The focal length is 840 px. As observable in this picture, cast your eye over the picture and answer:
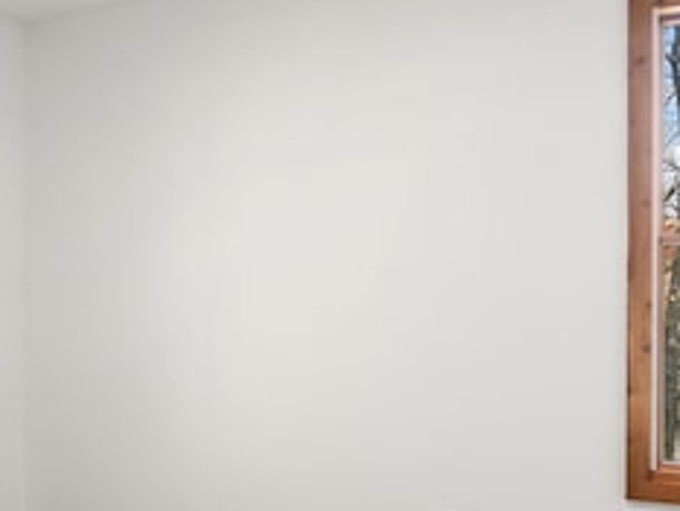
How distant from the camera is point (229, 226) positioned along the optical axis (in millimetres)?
3804

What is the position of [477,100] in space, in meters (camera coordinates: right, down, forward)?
(0.47, -0.57, 3.54)

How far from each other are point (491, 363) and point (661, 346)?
55 cm

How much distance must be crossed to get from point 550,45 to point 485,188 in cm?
55

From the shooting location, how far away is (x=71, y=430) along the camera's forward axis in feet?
13.0

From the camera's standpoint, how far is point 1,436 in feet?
12.7

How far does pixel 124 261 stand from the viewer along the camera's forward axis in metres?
3.95

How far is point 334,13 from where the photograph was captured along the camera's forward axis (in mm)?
3717

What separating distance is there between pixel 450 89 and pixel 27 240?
2.12m

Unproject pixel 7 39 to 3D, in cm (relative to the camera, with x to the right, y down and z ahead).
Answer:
(-166, -110, 407)

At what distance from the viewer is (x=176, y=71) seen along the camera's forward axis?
155 inches

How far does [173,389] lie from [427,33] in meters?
1.83

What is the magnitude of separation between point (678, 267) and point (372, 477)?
4.34 feet

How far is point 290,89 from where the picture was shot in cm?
375

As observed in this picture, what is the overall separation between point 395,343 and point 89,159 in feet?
5.67

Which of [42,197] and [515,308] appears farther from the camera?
[42,197]

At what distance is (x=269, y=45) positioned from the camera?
149 inches

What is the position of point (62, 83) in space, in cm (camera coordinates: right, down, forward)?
(-139, -87, 412)

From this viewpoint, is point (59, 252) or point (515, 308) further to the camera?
point (59, 252)

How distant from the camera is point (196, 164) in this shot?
387cm
